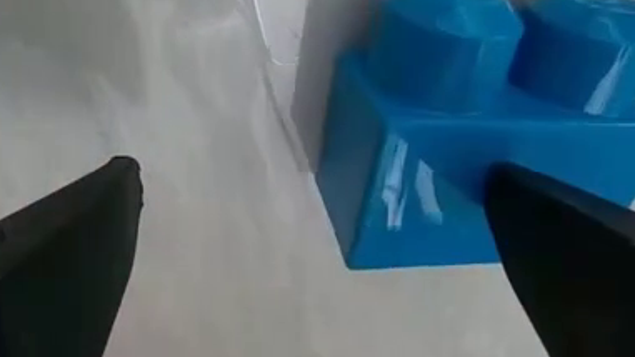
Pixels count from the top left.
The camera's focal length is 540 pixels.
- claw alignment to the blue two-stud brick near (485, 124): 33 millimetres to the right and 14 millimetres up
- the blue two-stud brick near (485, 124) depth value: 106 millimetres
